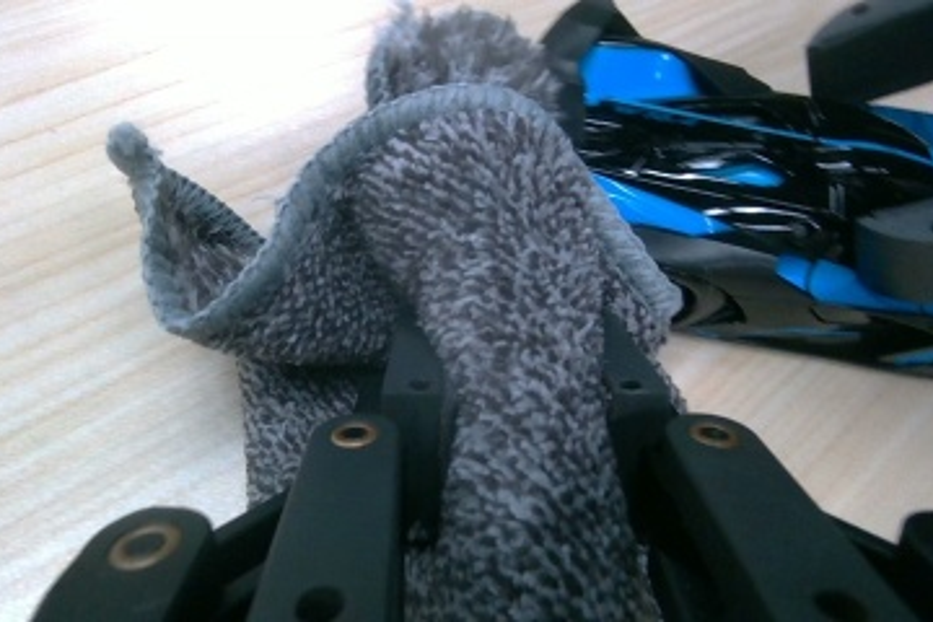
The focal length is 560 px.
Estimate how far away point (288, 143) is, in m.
0.14
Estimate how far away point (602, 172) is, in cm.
11.8
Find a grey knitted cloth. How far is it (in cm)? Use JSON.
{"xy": [447, 216], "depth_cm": 7.3}
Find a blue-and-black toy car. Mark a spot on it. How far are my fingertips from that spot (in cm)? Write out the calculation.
Where the fingertips would meet: pixel (496, 348), depth ~ 11.4 cm
Blue-and-black toy car: pixel (809, 203), depth ~ 11.5 cm
Forward = object depth - fingertip depth = 11.5 - 11.4 = 0.1 cm
Right of the fingertips ~ 6.5 cm
Down from the fingertips ~ -3.0 cm
Total distance = sqrt(forward**2 + right**2 + down**2) = sqrt(0.1**2 + 6.5**2 + (-3.0)**2) = 7.2 cm
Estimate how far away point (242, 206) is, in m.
0.13
